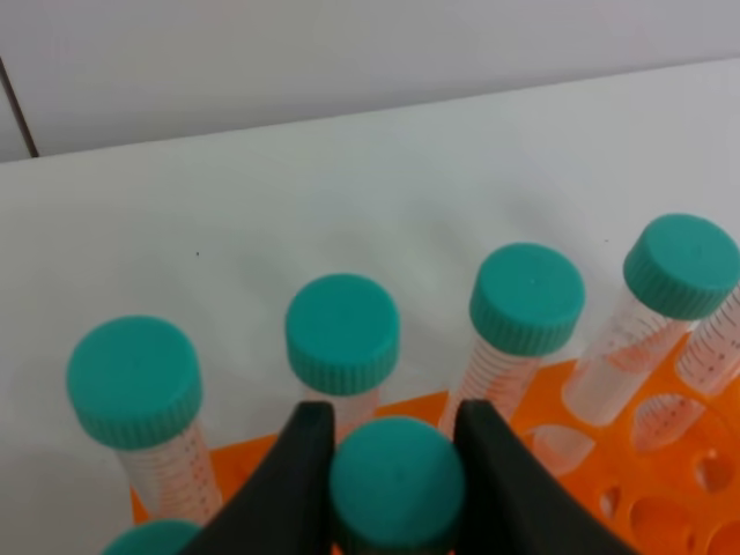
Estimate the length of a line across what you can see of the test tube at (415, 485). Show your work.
Physical size: about 2.0 cm
Edges: (328, 485), (465, 485)
Size in pixels = 465 - 328 = 137 px
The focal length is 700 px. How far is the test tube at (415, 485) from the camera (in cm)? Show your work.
Depth = focal length * physical size / size in pixels = 700 * 2.0 / 137 = 10.2 cm
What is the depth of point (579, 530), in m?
0.083
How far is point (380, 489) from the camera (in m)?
0.102
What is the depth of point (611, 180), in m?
0.326
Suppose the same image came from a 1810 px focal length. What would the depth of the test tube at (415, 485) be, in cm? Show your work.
Depth = focal length * physical size / size in pixels = 1810 * 2.0 / 137 = 26.4 cm
